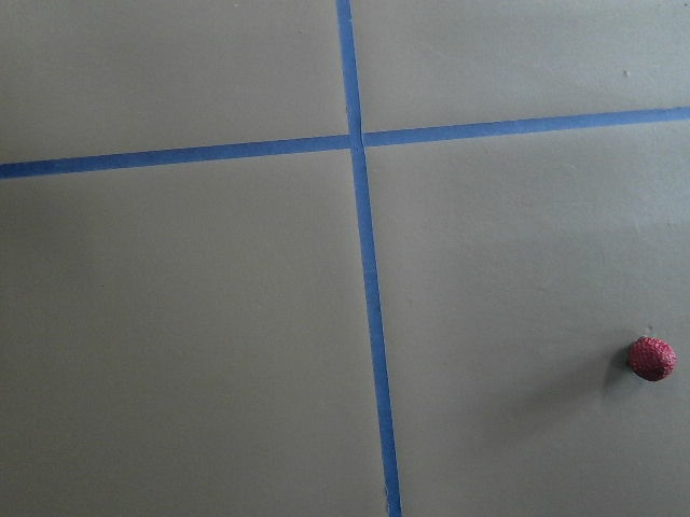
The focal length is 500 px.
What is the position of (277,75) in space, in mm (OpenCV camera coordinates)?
(-47, -129, 349)

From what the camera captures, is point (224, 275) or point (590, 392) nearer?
point (224, 275)

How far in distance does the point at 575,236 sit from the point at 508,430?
0.151m

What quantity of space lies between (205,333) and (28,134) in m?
0.178

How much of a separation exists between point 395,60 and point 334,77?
0.147 ft

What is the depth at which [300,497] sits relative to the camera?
1.162 feet

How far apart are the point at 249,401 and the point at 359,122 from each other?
211mm

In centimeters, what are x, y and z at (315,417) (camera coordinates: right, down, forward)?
(-2.1, 11.0, 35.4)

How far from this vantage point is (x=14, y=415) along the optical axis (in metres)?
0.336

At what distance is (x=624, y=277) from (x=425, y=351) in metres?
0.160

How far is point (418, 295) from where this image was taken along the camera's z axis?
36.0cm

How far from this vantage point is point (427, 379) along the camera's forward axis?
361mm

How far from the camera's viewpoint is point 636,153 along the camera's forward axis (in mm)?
371

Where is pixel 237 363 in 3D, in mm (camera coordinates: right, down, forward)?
(-75, 71, 349)

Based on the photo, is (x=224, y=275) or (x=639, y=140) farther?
(x=639, y=140)

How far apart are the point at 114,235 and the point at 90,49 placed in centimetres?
12.7

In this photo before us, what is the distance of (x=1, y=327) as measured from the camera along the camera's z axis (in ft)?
1.099

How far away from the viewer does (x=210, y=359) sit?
13.69 inches

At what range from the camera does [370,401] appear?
0.358 m

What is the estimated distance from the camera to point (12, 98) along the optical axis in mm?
333
